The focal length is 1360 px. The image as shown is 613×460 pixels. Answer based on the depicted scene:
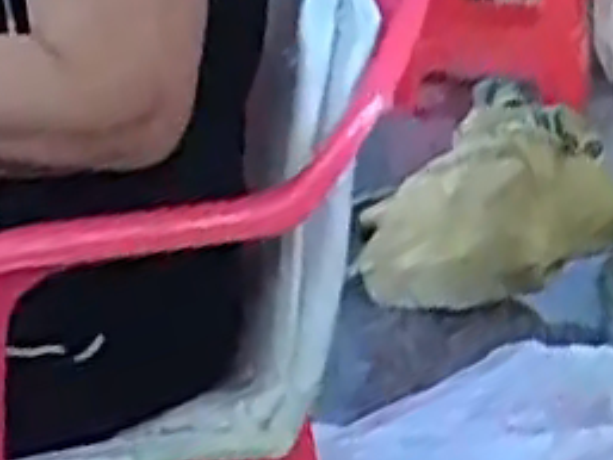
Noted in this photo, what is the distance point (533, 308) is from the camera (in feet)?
5.963

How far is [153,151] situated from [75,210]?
65 mm

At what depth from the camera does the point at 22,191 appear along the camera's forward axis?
77.1 cm

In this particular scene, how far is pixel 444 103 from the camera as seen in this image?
2.355 m

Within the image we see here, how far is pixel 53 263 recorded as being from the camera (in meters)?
0.755

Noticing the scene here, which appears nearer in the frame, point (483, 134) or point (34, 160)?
point (34, 160)

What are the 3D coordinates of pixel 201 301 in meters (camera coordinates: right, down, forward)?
(-0.062, 0.042, 0.816)

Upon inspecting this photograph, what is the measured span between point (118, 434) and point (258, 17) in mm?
273

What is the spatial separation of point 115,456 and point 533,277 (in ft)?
3.339

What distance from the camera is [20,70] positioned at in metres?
0.687

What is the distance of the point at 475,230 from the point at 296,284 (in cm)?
86.5

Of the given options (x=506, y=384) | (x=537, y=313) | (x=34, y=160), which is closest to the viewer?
(x=34, y=160)

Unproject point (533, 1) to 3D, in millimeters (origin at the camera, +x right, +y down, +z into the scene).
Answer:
(416, -421, 2478)

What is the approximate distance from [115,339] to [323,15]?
0.742 feet

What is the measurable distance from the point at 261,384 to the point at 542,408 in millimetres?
696

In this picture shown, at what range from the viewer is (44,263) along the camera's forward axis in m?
0.753

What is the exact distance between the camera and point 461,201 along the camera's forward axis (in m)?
1.649

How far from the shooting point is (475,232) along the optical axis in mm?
1671

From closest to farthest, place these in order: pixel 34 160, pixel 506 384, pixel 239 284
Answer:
pixel 34 160 < pixel 239 284 < pixel 506 384

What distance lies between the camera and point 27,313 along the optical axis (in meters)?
0.766

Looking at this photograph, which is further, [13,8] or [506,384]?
[506,384]

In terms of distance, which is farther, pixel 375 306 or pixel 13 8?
pixel 375 306

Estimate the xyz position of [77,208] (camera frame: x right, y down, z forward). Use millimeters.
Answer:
(-131, -12, 792)
